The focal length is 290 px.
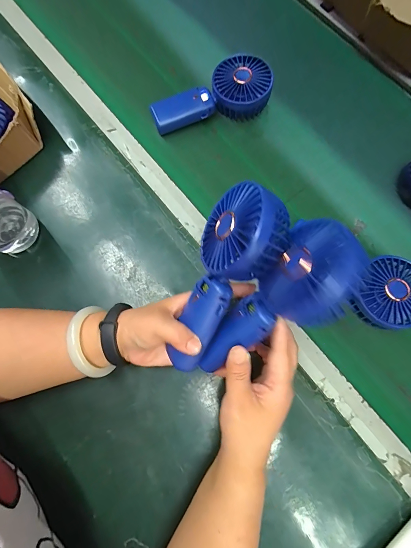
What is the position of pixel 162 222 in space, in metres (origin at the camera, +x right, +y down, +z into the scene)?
(-0.059, -0.071, 0.394)

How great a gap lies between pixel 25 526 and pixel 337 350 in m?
0.385

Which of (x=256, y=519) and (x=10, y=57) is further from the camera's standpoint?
(x=10, y=57)

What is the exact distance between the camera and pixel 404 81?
18.53 inches

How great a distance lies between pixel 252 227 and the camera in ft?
0.761

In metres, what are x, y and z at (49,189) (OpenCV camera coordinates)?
(-0.218, -0.118, 0.406)

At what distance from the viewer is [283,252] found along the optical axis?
0.820 ft

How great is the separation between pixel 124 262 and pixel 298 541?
0.370m

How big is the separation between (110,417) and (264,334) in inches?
8.31

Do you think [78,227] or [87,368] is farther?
[78,227]

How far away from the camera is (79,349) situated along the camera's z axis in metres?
0.290

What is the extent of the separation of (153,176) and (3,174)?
0.198 metres

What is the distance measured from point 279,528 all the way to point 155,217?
389 mm

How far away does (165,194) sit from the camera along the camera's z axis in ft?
1.334

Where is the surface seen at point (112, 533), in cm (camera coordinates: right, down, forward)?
(-9.9, 27.7, 30.9)

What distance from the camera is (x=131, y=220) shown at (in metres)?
0.395

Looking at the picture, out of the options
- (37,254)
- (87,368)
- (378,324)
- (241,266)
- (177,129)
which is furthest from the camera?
(177,129)

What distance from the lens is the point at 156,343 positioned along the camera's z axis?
0.286m

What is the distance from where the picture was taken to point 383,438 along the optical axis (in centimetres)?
33.3

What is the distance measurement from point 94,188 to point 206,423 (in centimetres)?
33.7

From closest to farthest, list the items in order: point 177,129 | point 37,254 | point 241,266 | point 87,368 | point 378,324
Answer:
point 241,266, point 87,368, point 378,324, point 37,254, point 177,129

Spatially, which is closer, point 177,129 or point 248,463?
point 248,463

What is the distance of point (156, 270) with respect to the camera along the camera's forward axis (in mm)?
379
